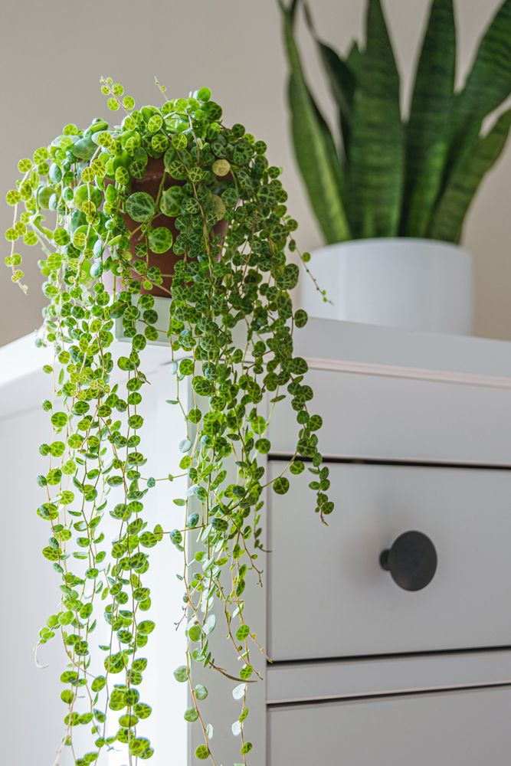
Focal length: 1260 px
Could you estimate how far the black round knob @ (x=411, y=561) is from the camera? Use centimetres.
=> 77.4 cm
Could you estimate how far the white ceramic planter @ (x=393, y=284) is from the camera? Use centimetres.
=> 102.6 cm
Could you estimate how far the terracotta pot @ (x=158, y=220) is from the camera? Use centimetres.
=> 70.8 cm
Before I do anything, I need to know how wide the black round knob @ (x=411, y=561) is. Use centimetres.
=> 3.5 cm
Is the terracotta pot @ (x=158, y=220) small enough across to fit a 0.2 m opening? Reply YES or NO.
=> YES
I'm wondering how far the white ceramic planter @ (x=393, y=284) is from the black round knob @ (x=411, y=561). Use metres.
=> 0.316 m
